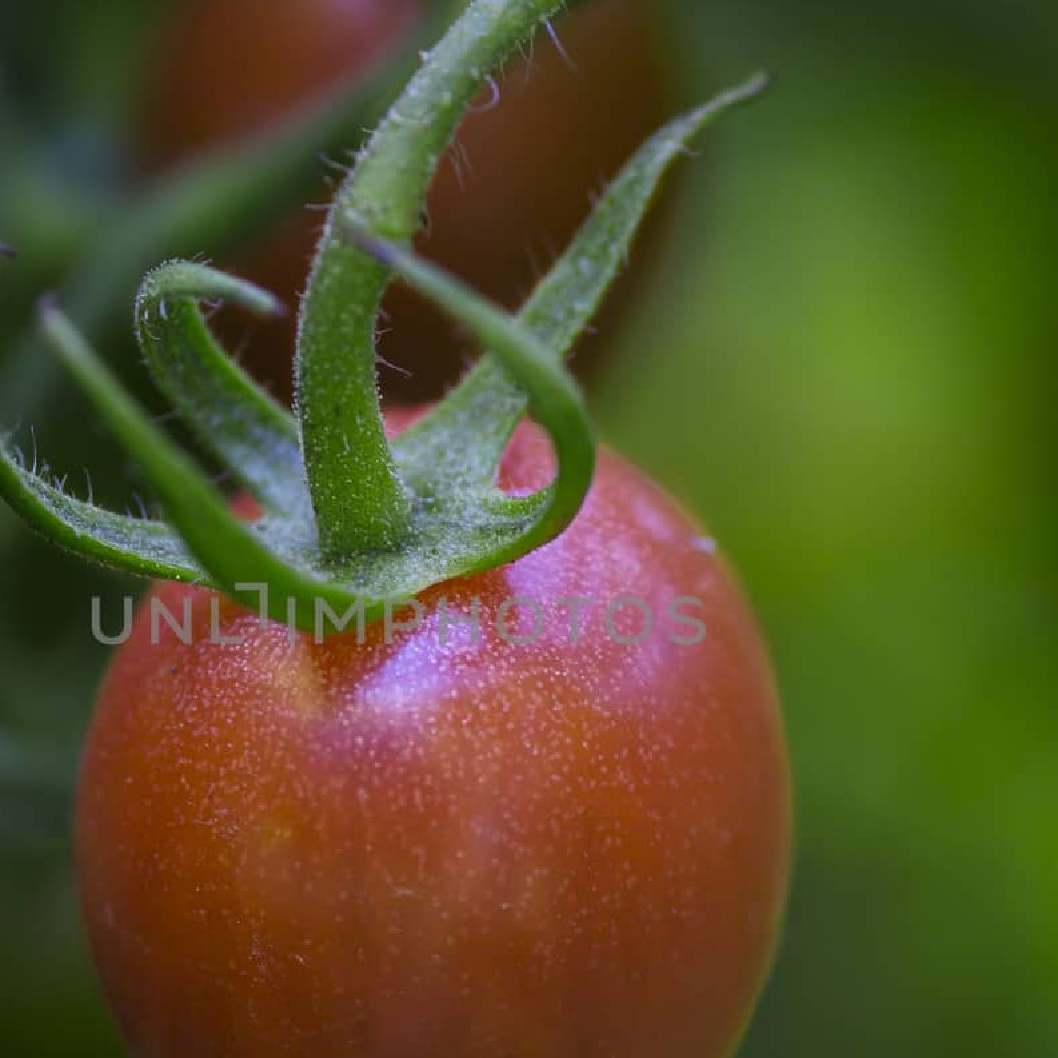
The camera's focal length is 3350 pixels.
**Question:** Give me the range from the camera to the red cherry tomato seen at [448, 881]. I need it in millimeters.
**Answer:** 130 millimeters.

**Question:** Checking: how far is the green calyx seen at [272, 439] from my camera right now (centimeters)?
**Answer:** 14 centimeters.

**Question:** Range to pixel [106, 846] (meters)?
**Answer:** 0.14 meters.

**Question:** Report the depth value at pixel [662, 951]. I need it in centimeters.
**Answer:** 13 centimeters.

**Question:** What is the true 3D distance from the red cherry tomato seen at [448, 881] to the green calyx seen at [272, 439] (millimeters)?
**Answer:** 21 millimeters.

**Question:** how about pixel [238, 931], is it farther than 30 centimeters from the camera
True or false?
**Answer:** False.

